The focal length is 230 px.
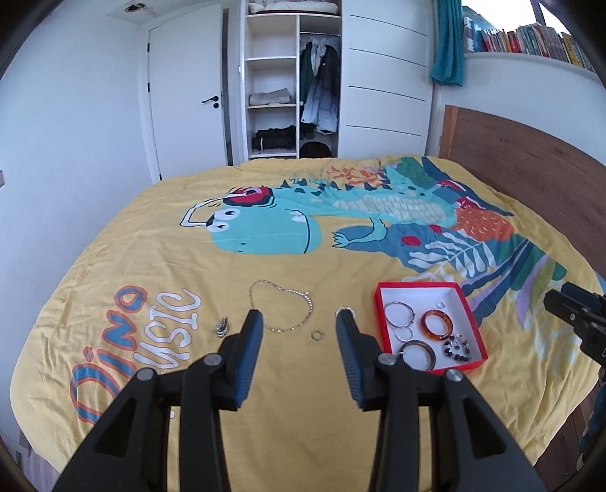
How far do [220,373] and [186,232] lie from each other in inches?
27.44

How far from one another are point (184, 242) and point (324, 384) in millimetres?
540

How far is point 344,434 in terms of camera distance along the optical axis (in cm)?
25.8

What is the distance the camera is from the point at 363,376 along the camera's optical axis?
0.243 ft

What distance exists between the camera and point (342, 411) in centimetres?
28.9

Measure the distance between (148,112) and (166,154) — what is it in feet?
1.727

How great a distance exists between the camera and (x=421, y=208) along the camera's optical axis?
0.803 metres

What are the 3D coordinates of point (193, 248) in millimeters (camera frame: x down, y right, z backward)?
(-18, -297, -602)

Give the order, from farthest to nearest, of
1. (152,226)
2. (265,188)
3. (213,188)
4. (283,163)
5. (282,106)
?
(282,106)
(283,163)
(213,188)
(265,188)
(152,226)

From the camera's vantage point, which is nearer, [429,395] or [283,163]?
[429,395]

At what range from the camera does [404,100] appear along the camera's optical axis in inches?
51.61

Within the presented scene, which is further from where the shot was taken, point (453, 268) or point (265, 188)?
point (265, 188)

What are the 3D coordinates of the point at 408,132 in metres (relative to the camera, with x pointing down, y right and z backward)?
(-0.941, 0.833, -1.466)

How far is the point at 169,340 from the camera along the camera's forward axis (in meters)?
0.374

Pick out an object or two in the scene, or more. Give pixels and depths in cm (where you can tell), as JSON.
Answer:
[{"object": "small metal ring", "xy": [317, 335]}, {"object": "thin silver chain necklace", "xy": [282, 309]}, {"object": "dark pendant", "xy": [222, 327], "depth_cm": 41.5}, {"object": "little silver hoop", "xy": [353, 313]}, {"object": "yellow dinosaur-print bedspread", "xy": [159, 265], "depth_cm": 54.1}]

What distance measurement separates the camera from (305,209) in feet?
2.581

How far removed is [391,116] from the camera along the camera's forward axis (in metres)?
1.389

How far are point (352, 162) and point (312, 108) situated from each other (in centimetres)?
57.1
